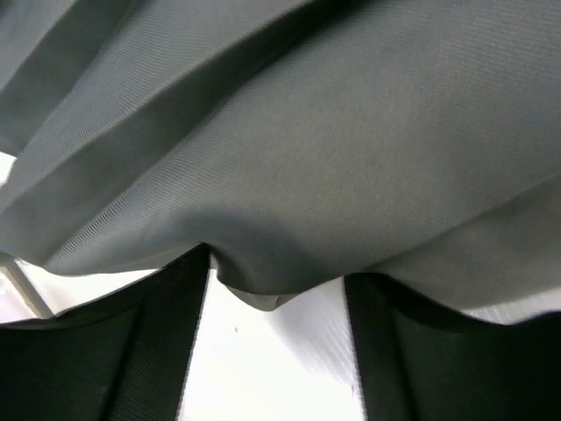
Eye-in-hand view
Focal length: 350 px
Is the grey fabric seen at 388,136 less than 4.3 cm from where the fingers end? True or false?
false
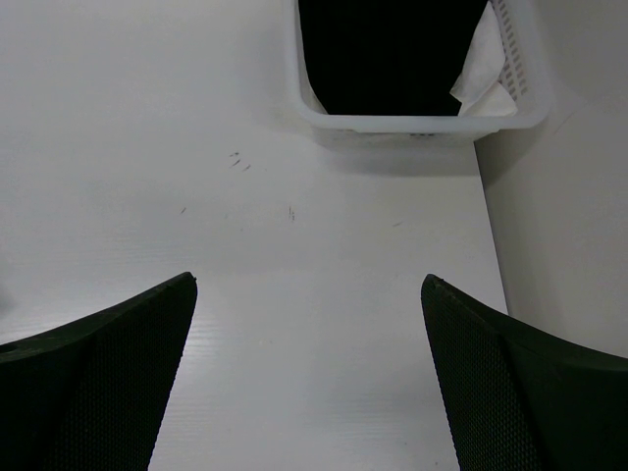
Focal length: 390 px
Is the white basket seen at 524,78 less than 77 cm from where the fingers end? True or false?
true
